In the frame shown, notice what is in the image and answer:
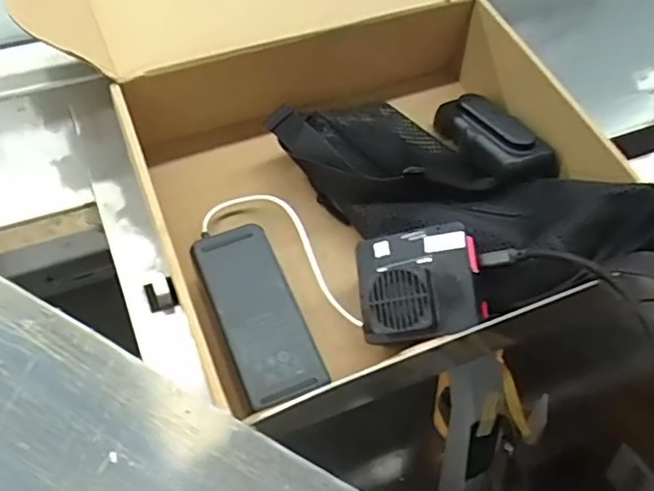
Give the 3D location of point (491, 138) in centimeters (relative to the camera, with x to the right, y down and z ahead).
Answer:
(13.2, -8.6, 47.7)

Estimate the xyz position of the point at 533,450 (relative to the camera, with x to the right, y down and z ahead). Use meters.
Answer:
(0.283, 0.283, 0.820)

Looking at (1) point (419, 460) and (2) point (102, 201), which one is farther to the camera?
(1) point (419, 460)

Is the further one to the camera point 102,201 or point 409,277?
point 102,201

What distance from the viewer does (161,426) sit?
27.4 centimetres

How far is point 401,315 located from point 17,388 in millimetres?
222

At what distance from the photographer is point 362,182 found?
434mm

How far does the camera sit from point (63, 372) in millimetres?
277

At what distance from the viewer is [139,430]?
0.906 ft

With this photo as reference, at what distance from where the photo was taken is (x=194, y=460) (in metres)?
0.27

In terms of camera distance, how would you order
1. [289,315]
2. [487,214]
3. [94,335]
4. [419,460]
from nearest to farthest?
1. [94,335]
2. [289,315]
3. [487,214]
4. [419,460]

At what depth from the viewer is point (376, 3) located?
34.38 inches

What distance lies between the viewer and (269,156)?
0.48 m

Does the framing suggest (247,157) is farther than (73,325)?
Yes

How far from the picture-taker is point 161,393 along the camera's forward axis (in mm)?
272

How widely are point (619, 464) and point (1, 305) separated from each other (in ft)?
2.50

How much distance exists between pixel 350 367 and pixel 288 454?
5.67 inches

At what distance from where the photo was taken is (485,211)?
451mm

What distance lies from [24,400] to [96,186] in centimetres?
24.6

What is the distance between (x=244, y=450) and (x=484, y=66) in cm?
40.7

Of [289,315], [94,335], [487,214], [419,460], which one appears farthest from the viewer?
[419,460]

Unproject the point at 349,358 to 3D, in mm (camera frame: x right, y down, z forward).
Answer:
(15, 79, 408)

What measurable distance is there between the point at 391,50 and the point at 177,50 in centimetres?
68.8
